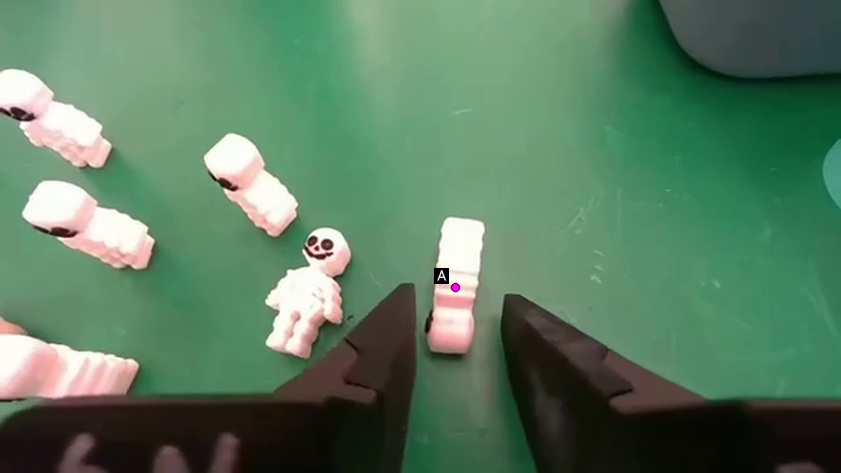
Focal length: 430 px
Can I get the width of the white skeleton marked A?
1.2 centimetres.
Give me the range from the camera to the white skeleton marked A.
11.4 centimetres.
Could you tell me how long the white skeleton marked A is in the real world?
3.8 centimetres.
